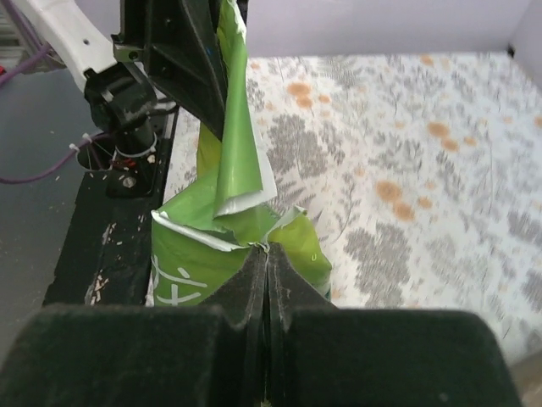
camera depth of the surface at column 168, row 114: 23.7 in
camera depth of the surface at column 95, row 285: 16.2 in
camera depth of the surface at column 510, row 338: 14.8 in
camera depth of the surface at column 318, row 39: 29.7 in
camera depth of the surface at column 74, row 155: 21.4 in
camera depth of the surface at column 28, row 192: 19.6 in
